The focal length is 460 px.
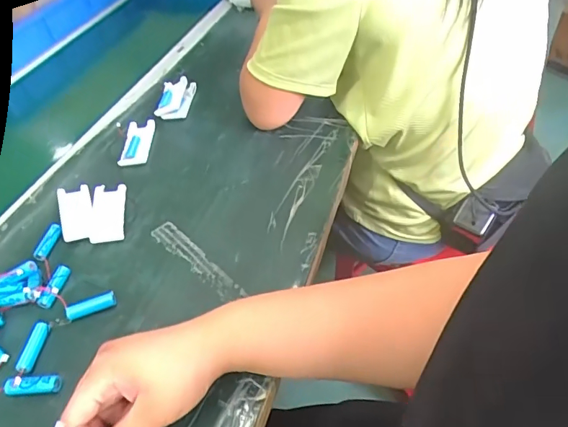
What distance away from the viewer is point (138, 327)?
0.468 m

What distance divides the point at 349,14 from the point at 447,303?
0.340 meters

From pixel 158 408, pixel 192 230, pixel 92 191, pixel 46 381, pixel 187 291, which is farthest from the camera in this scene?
pixel 92 191

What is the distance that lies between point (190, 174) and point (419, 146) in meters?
0.327

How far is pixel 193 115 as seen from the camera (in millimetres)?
779

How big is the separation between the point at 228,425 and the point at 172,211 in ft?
0.951

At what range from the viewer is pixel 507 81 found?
25.44 inches

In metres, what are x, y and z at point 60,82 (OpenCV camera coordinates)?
(-0.708, -0.415, 1.446)

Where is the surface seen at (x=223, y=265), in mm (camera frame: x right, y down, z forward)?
(-68, 59, 512)

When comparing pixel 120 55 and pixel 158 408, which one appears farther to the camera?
pixel 120 55

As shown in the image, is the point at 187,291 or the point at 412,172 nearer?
the point at 187,291

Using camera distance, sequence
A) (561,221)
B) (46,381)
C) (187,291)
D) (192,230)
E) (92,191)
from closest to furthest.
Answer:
(561,221), (46,381), (187,291), (192,230), (92,191)

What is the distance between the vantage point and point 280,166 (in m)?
0.640

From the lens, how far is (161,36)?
1377 millimetres

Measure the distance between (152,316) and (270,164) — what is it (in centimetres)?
27.2

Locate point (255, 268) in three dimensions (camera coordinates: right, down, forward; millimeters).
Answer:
(-31, 61, 504)

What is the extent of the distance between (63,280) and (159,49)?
3.597 ft

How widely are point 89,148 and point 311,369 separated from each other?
506mm

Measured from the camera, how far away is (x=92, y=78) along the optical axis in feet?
4.820

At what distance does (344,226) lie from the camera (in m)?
0.803

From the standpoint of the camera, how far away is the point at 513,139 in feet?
2.474

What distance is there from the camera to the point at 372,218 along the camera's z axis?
75.8 centimetres
